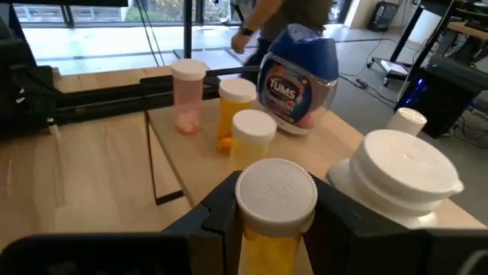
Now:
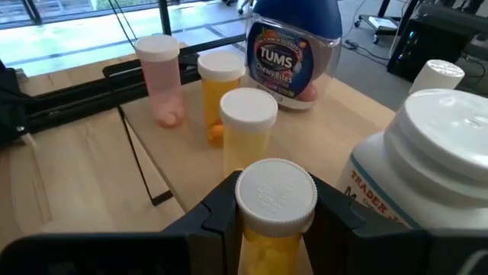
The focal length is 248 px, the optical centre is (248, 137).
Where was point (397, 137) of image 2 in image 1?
[356, 162]
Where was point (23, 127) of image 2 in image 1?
[52, 119]
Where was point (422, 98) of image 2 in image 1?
[378, 133]
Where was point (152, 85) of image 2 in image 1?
[178, 98]
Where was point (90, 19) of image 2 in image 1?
[119, 28]
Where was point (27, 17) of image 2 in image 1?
[61, 20]
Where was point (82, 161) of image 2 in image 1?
[98, 156]
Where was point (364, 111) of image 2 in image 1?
[353, 144]
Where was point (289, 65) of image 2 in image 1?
[292, 96]
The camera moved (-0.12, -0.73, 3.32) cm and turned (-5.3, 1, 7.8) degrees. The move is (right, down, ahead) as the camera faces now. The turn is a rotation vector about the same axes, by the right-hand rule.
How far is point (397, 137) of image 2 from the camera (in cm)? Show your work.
Match in image 1: (356, 162)
Lens distortion: small
Without the rotation = (356, 162) rotated by (5.3, -1, -7.8) degrees = (351, 125)
Parallax in x = 351 - 397 = -46 px
Pixels from centre = 351 - 248 = 103 px
Depth = (focal length * move right - pixels from centre * move ahead) / parallax = (248 * (-0.12) - 103 * 3.32) / (-46) = (-29.76 - 341.96) / (-46) = -371.72 / (-46) = 8.1 cm
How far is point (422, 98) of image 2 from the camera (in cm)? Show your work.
Match in image 1: (378, 133)
Lens distortion: small
Without the rotation = (378, 133) rotated by (5.3, -1, -7.8) degrees = (370, 93)
Parallax in x = 370 - 422 = -52 px
Pixels from centre = 370 - 248 = 122 px
Depth = (focal length * move right - pixels from centre * move ahead) / parallax = (248 * (-0.12) - 122 * 3.32) / (-52) = (-29.76 - 405.04) / (-52) = -434.8 / (-52) = 8.4 cm
